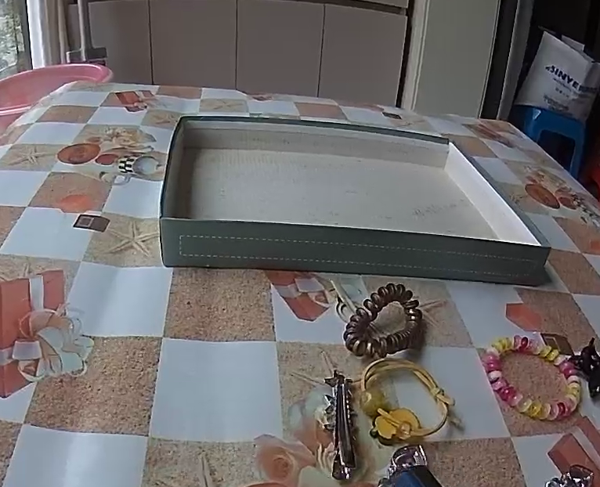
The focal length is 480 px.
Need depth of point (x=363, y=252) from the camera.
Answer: About 32.1 cm
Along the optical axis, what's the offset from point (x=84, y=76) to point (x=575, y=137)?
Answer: About 46.7 cm
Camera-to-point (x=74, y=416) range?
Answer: About 19.9 cm
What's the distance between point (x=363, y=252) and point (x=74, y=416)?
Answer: About 20.6 cm
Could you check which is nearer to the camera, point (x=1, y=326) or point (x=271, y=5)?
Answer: Point (x=1, y=326)
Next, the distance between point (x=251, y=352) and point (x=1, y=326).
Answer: About 14.5 cm
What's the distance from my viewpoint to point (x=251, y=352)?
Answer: About 25.6 cm
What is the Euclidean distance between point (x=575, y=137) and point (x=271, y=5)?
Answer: About 122.8 cm
